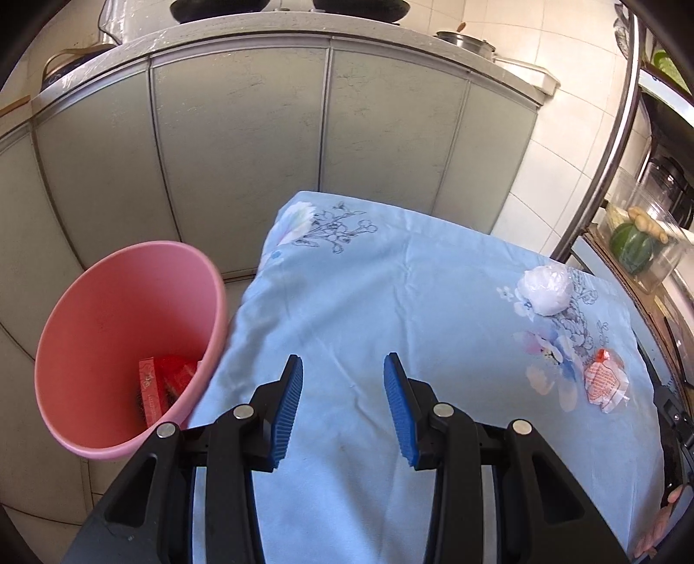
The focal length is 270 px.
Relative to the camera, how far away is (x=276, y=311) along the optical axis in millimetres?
202

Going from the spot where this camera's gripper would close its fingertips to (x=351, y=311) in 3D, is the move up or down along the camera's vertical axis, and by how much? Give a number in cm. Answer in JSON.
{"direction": "up", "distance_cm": 2.1}

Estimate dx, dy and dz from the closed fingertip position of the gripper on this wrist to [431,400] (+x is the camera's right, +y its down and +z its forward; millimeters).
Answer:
(31, 2, -45)

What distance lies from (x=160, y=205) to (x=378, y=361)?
0.663m

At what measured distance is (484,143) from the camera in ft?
2.261

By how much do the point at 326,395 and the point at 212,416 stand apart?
0.075 metres

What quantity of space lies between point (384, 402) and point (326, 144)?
0.611m

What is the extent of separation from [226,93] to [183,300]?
462mm

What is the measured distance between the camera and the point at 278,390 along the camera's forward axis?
0.092 m

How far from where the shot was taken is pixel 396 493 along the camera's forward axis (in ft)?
0.413

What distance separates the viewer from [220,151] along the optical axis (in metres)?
0.507

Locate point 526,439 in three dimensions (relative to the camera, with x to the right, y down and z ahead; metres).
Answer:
(0.054, 0.043, 0.058)

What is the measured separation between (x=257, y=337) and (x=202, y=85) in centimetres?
55.9

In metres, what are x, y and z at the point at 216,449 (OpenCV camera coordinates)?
(-0.035, 0.043, 0.059)

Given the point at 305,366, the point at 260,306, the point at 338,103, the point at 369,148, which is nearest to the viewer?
the point at 305,366

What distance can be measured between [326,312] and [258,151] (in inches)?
20.44

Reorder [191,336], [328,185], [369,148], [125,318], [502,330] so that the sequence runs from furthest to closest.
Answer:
1. [328,185]
2. [369,148]
3. [191,336]
4. [125,318]
5. [502,330]

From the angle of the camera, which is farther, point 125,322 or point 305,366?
point 125,322

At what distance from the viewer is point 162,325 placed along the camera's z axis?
0.938 feet

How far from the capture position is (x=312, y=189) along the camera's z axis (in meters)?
0.669

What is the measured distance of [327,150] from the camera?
59.9 cm

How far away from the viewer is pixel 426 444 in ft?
0.223

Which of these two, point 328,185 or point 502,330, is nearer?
point 502,330

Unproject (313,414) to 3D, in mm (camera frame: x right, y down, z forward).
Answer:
(-20, 75, 156)

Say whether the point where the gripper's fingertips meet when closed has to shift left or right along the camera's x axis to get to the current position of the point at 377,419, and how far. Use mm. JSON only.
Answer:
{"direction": "right", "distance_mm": 21}

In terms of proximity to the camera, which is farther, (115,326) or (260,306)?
(115,326)

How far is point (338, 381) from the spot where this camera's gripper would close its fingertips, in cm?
4.9
